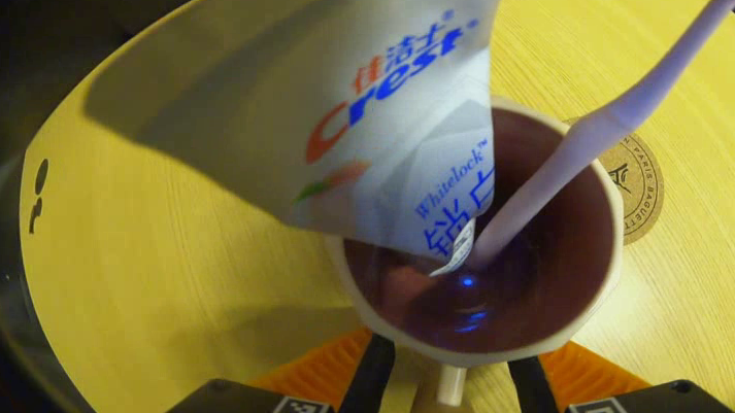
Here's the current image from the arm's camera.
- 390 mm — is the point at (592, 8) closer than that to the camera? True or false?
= true
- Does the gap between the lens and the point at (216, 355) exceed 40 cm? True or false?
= false
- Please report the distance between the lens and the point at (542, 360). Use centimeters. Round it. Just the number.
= 10
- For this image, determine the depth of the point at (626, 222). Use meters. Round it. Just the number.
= 0.15
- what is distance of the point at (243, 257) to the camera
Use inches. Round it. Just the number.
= 8
